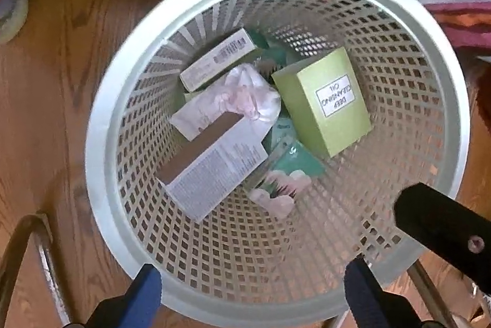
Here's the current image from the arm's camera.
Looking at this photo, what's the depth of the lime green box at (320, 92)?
25.2 centimeters
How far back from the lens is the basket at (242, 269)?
26.3 centimeters
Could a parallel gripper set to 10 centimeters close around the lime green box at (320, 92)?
yes
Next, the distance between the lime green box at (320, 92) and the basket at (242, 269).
16.0 centimeters
